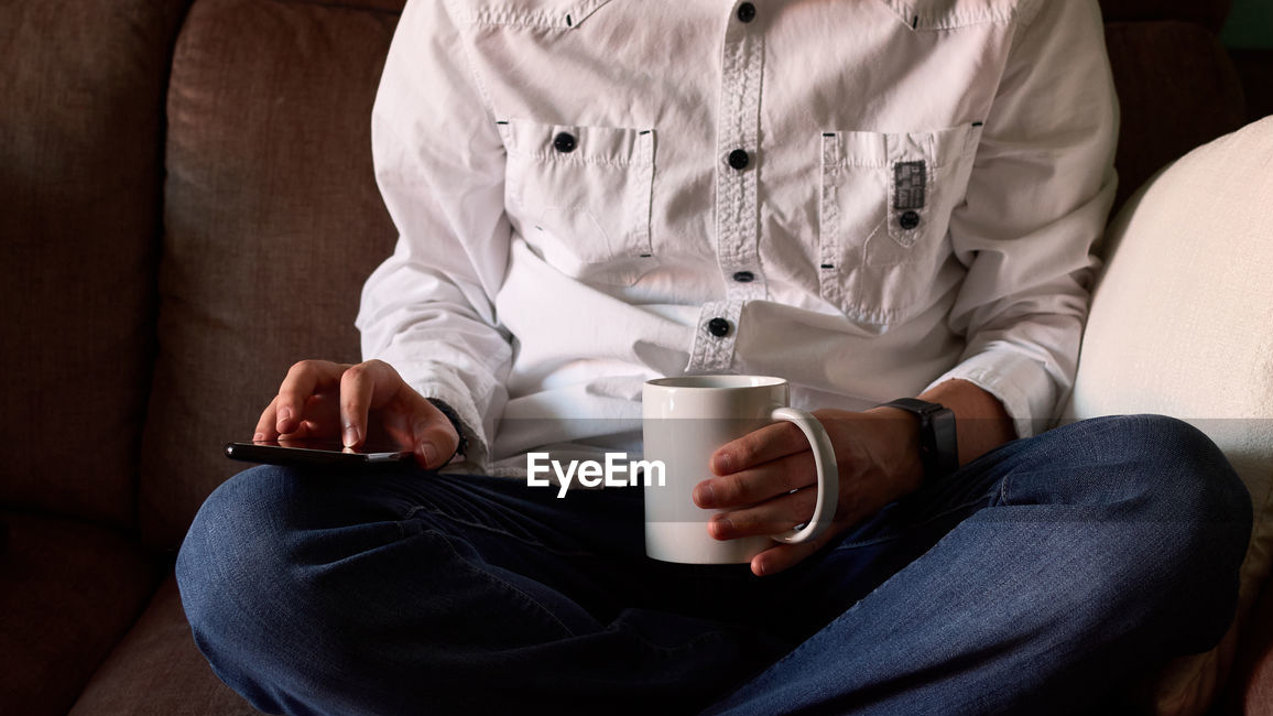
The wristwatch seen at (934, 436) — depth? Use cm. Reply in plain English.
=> It's roughly 91.9 cm from the lens.
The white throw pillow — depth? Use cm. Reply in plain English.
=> It's roughly 84.9 cm from the lens.
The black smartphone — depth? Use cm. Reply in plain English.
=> It's roughly 83.7 cm from the lens.
